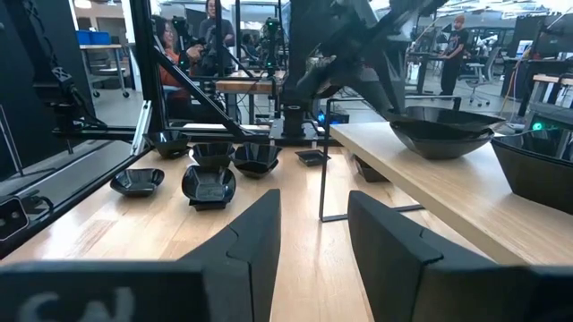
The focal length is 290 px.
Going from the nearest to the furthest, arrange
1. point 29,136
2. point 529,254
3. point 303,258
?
1. point 529,254
2. point 303,258
3. point 29,136

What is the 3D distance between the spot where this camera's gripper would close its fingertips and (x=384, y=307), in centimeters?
4.2

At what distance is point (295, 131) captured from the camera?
84.0cm

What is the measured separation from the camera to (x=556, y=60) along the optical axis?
3.393m

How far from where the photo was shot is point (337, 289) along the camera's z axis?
1.094 feet

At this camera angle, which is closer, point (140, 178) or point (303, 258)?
point (303, 258)

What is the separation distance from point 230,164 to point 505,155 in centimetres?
55.8

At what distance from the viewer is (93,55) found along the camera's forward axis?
183.32 inches

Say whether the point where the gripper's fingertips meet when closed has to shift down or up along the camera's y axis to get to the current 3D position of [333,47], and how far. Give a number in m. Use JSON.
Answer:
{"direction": "up", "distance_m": 0.147}

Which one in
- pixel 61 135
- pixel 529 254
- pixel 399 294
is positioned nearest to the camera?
pixel 399 294

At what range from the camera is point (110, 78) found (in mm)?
4844

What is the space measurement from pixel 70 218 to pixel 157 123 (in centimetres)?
43.8

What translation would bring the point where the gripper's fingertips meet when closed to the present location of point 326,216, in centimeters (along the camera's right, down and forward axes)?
(5.4, 7.4, 36.6)

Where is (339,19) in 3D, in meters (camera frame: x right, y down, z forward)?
(0.059, -0.156, 0.320)

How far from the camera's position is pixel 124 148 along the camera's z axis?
90.5 centimetres

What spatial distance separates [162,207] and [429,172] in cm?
41.9

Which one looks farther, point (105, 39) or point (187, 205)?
point (105, 39)

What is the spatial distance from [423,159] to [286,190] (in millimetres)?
314

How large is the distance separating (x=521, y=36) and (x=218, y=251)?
4957mm

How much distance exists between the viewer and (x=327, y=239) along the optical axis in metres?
0.422

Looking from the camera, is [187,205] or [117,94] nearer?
[187,205]

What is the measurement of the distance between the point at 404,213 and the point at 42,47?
97.1cm

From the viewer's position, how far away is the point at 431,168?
0.859 ft

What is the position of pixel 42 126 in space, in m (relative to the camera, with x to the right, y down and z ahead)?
(-2.467, -0.341, 2.912)

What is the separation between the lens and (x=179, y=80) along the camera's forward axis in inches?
32.21

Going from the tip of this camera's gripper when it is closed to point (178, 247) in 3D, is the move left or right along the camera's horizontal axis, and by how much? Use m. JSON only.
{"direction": "left", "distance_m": 0.158}

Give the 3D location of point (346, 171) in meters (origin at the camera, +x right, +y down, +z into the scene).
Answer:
(0.134, 0.024, 0.648)
